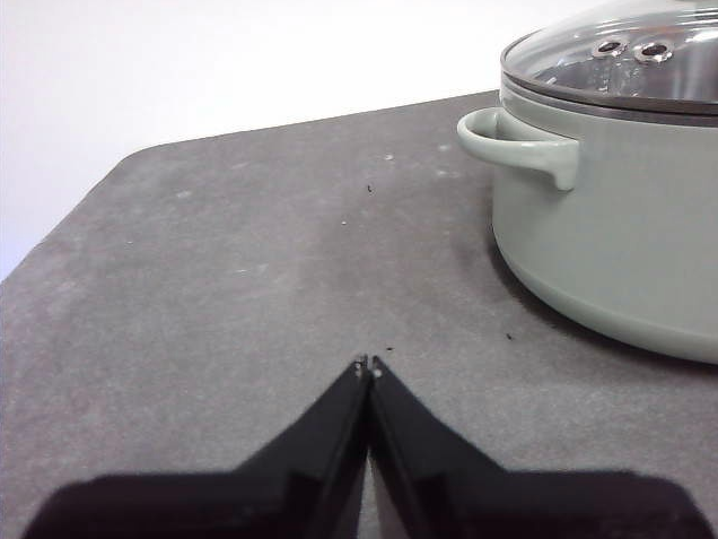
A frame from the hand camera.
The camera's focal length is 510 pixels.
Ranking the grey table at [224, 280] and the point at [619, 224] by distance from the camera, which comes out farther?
The grey table is farther.
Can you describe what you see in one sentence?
A pale grey-green pot with a glass lid sits on a mottled grey surface against a white background, with the dark tips of my gripper in the foreground.
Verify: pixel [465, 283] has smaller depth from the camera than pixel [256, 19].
yes
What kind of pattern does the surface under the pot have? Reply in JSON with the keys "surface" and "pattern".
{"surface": "grey tabletop", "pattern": "mottled with a few small specks"}
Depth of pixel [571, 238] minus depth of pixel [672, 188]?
By about 4.9 cm.
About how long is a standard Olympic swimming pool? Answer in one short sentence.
An Olympic swimming pool is 50 metres long.
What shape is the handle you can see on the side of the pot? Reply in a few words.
A curved loop
